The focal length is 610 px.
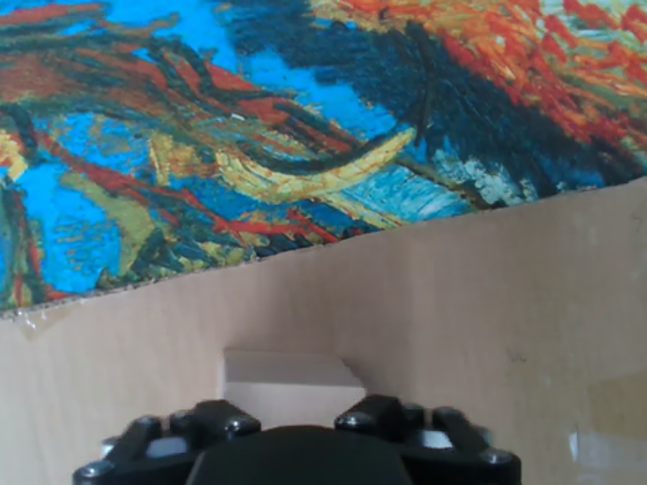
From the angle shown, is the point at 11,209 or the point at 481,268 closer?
the point at 11,209

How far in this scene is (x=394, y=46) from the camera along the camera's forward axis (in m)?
0.316

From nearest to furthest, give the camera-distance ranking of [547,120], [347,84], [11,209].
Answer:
[11,209] → [347,84] → [547,120]

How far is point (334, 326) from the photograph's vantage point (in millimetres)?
311

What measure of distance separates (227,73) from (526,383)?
8.91 inches

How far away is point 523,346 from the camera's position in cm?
33.2

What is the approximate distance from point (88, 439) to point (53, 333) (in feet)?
0.176

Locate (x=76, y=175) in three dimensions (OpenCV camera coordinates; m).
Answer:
(-0.118, -0.032, 0.289)

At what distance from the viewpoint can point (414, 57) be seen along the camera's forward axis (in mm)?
318

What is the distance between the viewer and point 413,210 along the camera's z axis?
322mm

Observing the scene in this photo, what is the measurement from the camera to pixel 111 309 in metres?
0.291

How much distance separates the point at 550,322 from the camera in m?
0.335

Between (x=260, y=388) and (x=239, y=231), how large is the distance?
0.360 ft

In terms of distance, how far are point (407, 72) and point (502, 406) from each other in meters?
0.185

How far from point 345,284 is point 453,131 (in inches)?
3.94

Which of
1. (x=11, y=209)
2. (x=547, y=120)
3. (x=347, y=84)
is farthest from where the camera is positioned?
(x=547, y=120)

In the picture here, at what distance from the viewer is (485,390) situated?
329mm

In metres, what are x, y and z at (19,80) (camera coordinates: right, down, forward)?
(-0.142, -0.076, 0.281)

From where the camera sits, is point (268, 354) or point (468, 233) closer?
point (268, 354)

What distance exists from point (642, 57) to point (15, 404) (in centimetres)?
37.3

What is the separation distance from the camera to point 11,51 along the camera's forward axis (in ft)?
0.918

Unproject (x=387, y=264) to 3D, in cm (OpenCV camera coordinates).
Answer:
(3.3, 1.2, 31.7)

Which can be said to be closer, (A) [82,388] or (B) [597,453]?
(A) [82,388]
